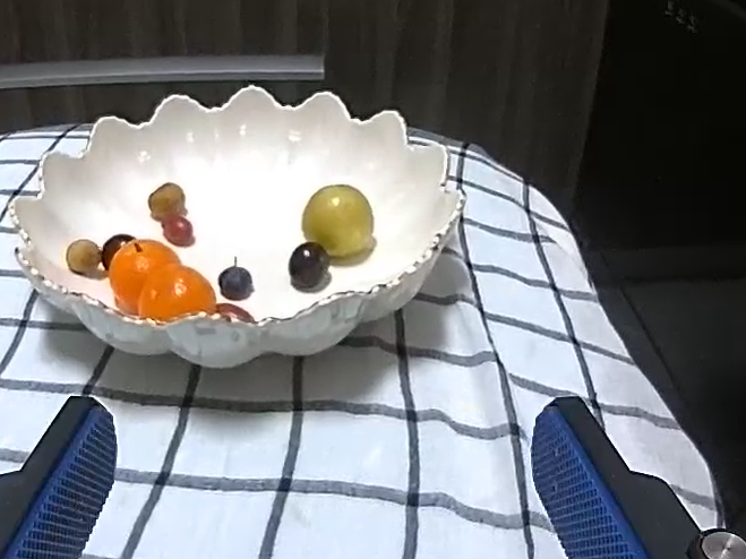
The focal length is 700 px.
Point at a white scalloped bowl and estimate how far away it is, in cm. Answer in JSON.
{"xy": [247, 162], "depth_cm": 54.6}
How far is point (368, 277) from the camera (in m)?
0.44
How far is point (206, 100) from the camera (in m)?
1.00
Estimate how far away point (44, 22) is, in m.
0.93
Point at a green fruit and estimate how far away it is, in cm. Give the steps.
Position in the image: (335, 217)
Endpoints: (335, 184), (339, 258)
Size in pixels = √((339 - 335)² + (258 - 184)²) = 74 px
True size ≈ 4.8 cm
Depth = focal length · true size / size in pixels = 700 · 4.8 / 74 = 45.4 cm
